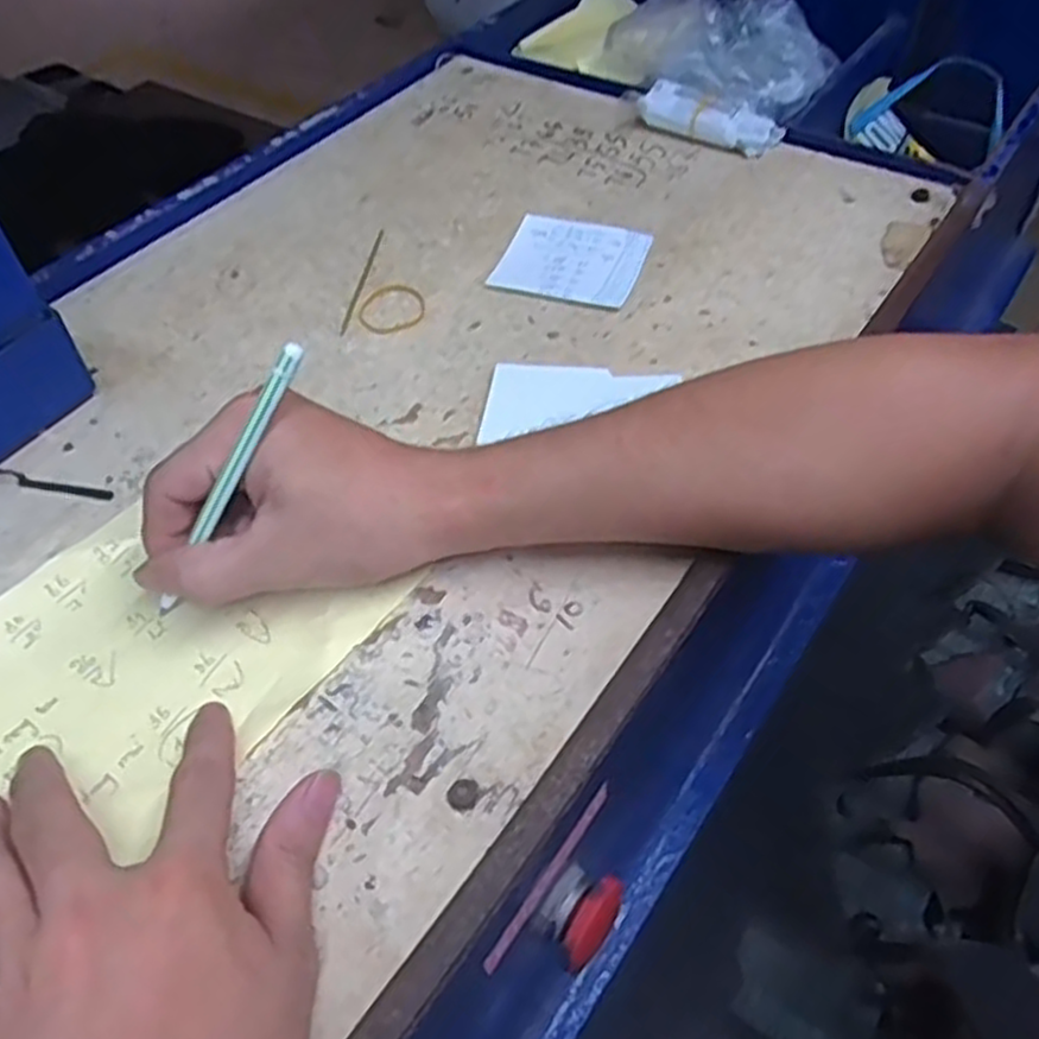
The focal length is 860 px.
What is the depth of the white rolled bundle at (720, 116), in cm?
60.8
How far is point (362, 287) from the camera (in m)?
0.525
